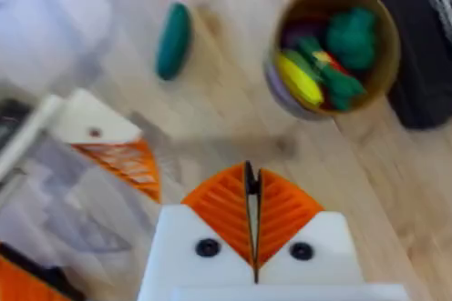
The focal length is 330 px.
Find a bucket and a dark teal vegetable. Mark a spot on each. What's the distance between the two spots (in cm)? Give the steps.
Bucket: pixel (333, 55), depth ≈ 38.1 cm
Dark teal vegetable: pixel (173, 41), depth ≈ 38.3 cm
Difference in the image plane ≈ 18.3 cm
Depth difference = 38.3 - 38.1 = 0.2 cm
Straight-line distance = √(difference in the image plane² + depth difference²) = √(18.3² + 0.2²) = 18.3 cm
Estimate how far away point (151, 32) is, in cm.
40.9
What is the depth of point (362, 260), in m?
0.482
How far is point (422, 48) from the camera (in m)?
0.403
